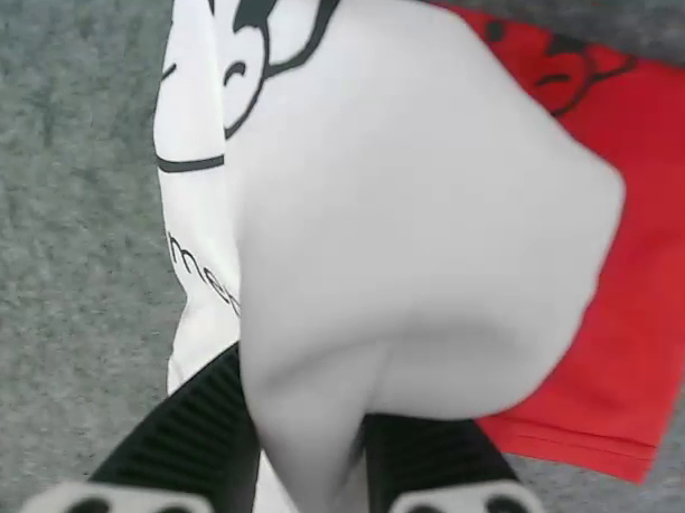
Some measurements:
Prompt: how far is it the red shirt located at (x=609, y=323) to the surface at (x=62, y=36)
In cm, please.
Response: Roughly 24.8 cm.

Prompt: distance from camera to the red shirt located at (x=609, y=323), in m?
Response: Roughly 0.204 m.

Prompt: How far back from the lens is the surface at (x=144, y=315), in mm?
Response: Roughly 236 mm.

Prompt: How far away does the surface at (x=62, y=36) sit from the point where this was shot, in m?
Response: Roughly 0.202 m.

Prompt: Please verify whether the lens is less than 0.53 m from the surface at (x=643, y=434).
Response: Yes.

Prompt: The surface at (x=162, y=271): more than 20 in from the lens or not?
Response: No.

